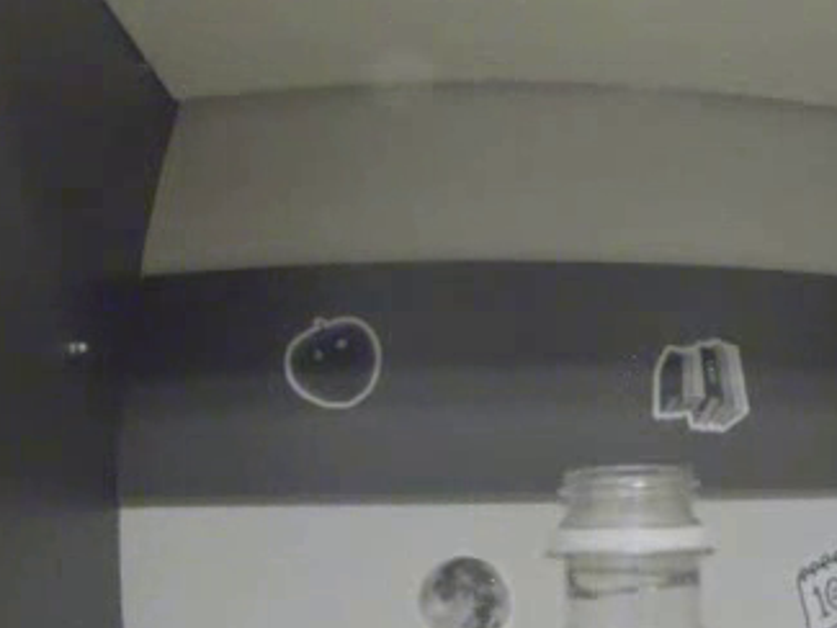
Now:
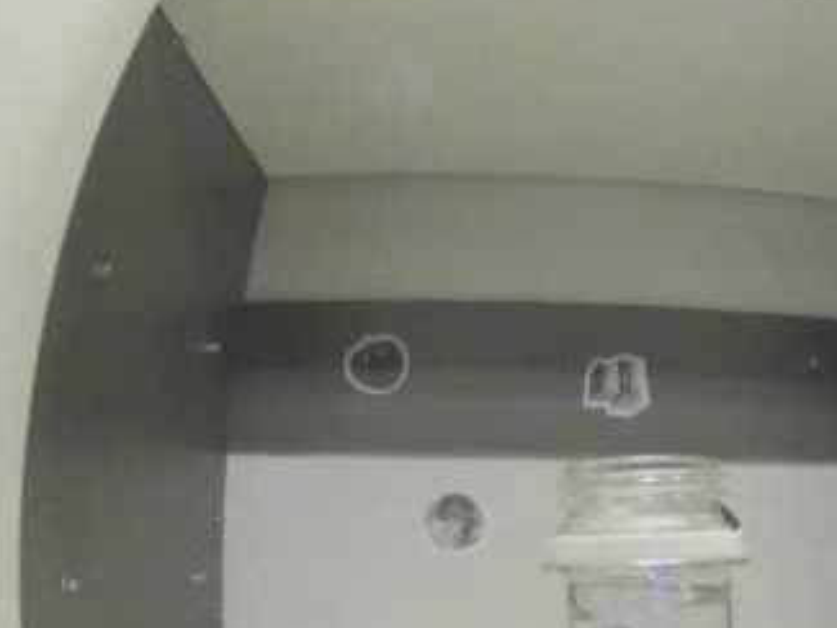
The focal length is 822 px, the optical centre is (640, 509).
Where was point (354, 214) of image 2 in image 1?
[297, 149]
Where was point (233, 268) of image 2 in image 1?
[118, 229]
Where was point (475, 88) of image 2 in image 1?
out of view
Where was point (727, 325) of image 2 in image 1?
out of view
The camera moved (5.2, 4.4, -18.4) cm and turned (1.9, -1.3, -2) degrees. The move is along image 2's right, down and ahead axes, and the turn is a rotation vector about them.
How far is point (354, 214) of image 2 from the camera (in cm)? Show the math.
Match in image 1: (297, 149)
Lens distortion: too large to triangulate
Estimated depth: about 53.7 cm
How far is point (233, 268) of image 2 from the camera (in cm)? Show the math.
Match in image 1: (118, 229)
Lens distortion: too large to triangulate
Estimated depth: about 48.7 cm
